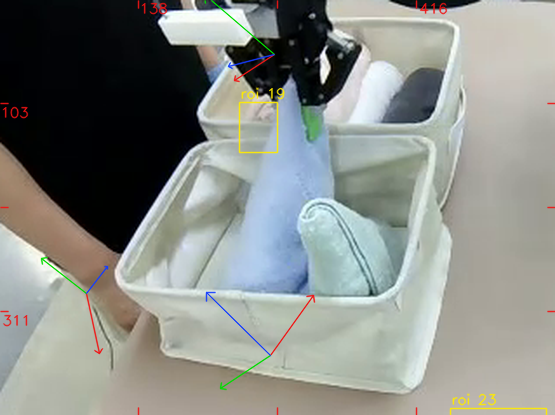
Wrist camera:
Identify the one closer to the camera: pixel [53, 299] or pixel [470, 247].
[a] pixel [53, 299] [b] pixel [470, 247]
[b] pixel [470, 247]
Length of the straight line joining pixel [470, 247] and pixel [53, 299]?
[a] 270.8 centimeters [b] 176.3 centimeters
[b] 176.3 centimeters
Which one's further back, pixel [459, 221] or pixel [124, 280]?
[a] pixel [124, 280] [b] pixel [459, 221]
[b] pixel [459, 221]
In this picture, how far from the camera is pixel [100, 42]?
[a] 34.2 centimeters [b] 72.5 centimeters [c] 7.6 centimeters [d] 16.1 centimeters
[b] 72.5 centimeters
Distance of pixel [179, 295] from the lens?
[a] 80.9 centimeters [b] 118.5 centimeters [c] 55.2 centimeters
[c] 55.2 centimeters
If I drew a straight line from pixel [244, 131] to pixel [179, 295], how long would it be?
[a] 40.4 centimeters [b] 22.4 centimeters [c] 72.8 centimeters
[b] 22.4 centimeters
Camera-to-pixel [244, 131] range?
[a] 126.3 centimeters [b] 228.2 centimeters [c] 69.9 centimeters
[c] 69.9 centimeters
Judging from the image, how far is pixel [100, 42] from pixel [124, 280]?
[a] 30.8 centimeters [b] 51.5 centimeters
[a] 30.8 centimeters
